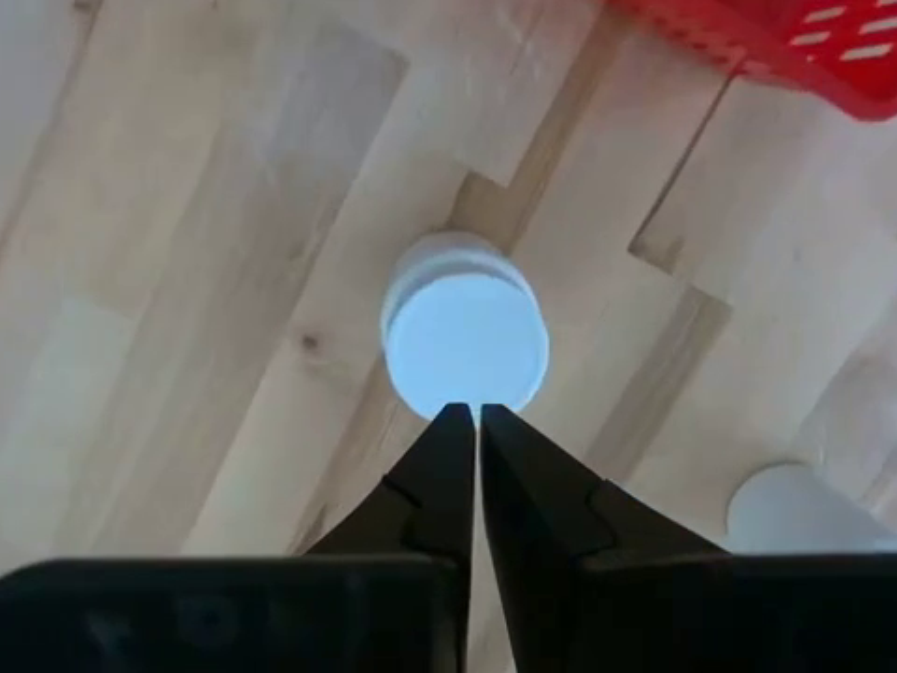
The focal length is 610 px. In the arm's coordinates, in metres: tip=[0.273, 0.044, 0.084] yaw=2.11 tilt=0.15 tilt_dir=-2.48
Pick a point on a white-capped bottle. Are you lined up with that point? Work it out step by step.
White-capped bottle: pixel (464, 346)
Going straight down, the gripper lands at: (475, 375)
Offset right in the image ≈ -0.003 m
Offset up in the image ≈ 0.007 m
Image right, in the arm's axes = (cos(yaw), sin(yaw)) = (cos(2.11), sin(2.11)) = (-0.513, 0.858)
Image up, in the arm's axes = (-sin(yaw), cos(yaw)) = (-0.858, -0.513)
Move = offset right × image right + offset up × image up = -0.003 × (-0.513, 0.858) + 0.007 × (-0.858, -0.513) = (-0.004, -0.006) m
New position = tip + move = (0.273, 0.044) + (-0.004, -0.006) = (0.269, 0.038) m
Length of the move = √((-0.004)² + (-0.006)²) = 0.007 m
Lined up (within 0.02 m)? 0.007 < 0.02, so yes
